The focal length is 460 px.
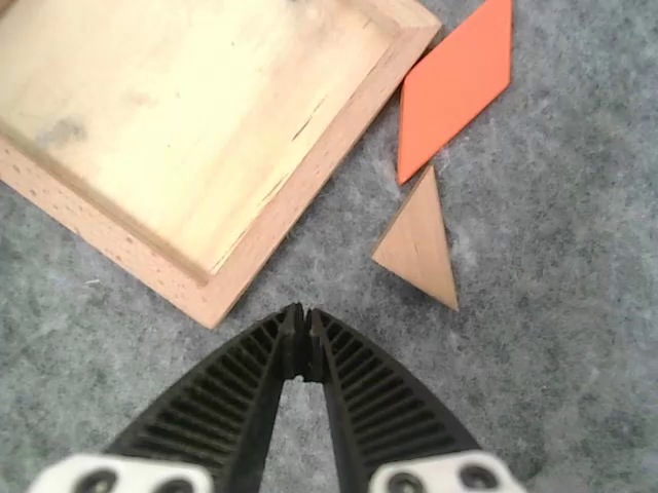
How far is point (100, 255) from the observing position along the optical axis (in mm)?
148

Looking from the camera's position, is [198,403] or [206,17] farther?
[206,17]

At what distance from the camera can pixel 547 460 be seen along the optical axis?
0.161 meters

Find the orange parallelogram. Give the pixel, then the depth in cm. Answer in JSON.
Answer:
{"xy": [455, 82], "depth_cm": 14.9}

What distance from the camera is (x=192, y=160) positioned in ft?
0.487

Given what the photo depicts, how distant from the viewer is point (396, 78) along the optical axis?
14.7cm

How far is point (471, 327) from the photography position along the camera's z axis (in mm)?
159

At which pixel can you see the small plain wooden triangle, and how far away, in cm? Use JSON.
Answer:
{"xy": [419, 242], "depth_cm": 14.9}

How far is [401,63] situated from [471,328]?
0.091 metres

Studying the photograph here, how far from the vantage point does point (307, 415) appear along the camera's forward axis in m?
0.153

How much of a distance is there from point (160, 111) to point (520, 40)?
0.123 meters

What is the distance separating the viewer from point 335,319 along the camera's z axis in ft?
0.407

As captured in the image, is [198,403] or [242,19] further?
[242,19]

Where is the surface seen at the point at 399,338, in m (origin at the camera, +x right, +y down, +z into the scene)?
(0.021, 0.031, 0.156)

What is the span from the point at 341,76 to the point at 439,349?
0.097 metres

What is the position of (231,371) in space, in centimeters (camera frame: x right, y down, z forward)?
(-2.4, 2.8, 10.3)

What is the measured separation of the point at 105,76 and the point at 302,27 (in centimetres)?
6.4

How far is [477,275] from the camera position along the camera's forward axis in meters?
0.159
